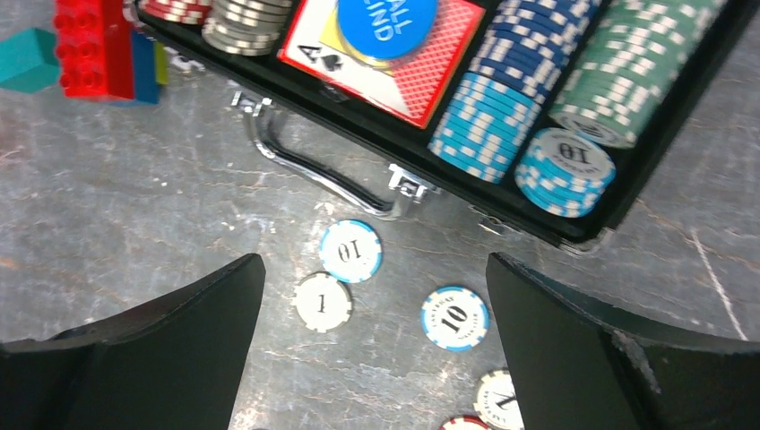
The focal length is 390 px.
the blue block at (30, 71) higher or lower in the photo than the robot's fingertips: higher
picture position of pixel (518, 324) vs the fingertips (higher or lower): lower
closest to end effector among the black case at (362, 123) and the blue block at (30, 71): the black case
